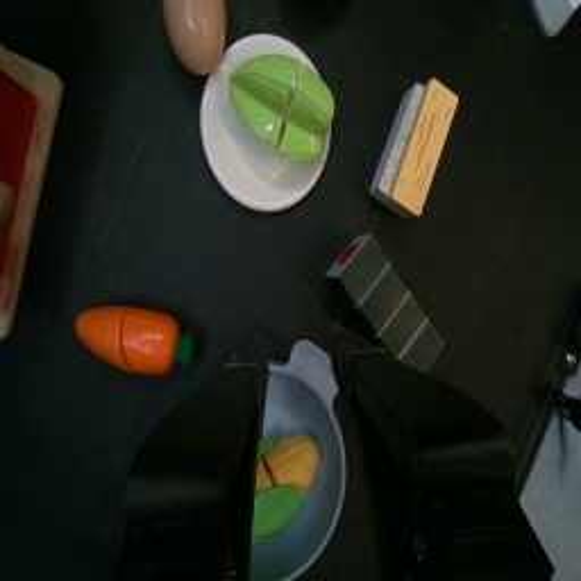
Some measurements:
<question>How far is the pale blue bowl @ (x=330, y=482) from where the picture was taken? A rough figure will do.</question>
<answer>Looks like 28 cm.</answer>
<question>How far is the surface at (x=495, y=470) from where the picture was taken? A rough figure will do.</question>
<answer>Looks like 7 cm.</answer>
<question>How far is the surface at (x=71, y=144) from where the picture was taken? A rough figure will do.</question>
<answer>Looks like 26 cm.</answer>
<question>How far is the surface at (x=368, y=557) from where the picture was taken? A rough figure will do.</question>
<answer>Looks like 33 cm.</answer>
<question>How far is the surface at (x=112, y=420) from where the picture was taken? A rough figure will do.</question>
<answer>Looks like 28 cm.</answer>
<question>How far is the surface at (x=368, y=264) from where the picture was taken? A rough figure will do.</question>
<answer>Looks like 27 cm.</answer>
